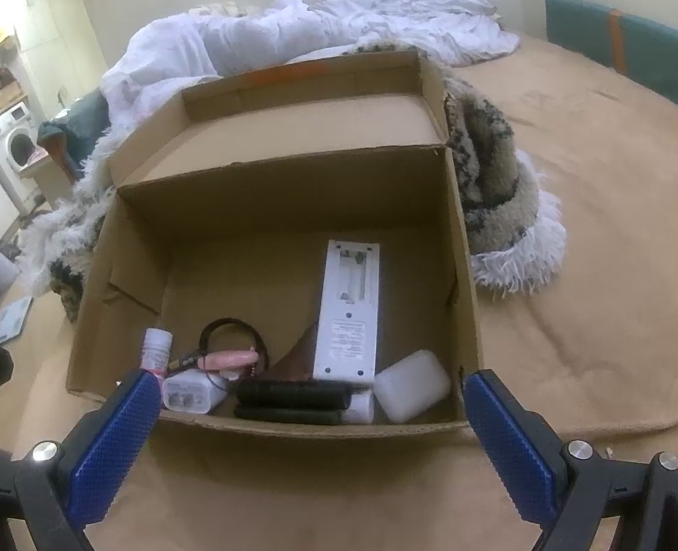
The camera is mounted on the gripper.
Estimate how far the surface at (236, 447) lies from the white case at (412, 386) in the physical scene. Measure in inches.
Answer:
The estimated distance from the surface at (236, 447) to the white case at (412, 386) is 5.6 in.
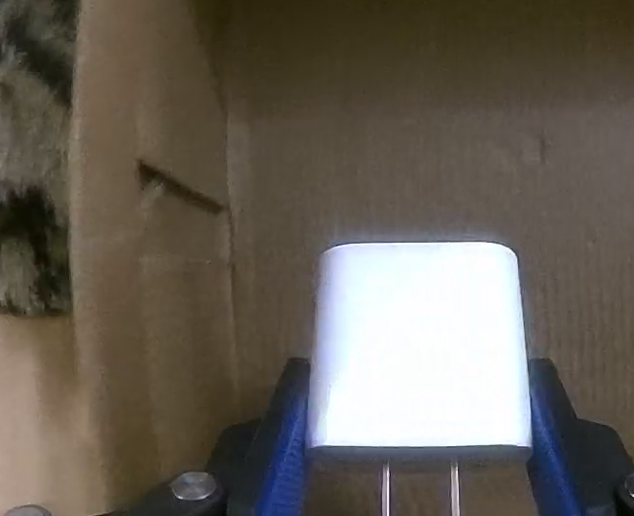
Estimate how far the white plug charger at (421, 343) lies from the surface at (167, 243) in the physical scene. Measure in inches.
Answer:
The estimated distance from the white plug charger at (421, 343) to the surface at (167, 243) is 2.5 in.
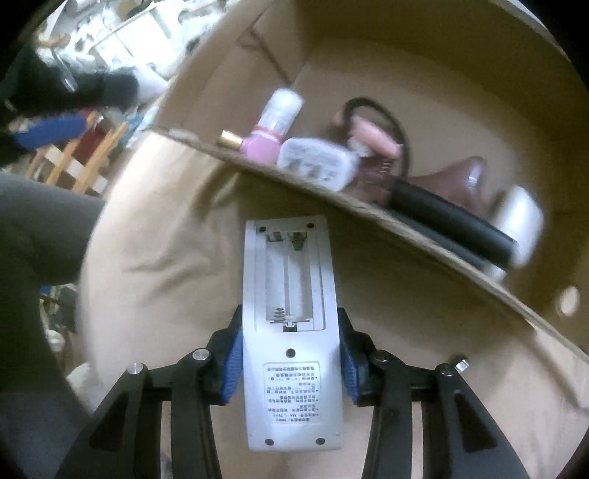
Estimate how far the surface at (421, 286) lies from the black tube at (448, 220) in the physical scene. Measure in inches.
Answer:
The estimated distance from the surface at (421, 286) to the black tube at (448, 220) is 1.6 in.
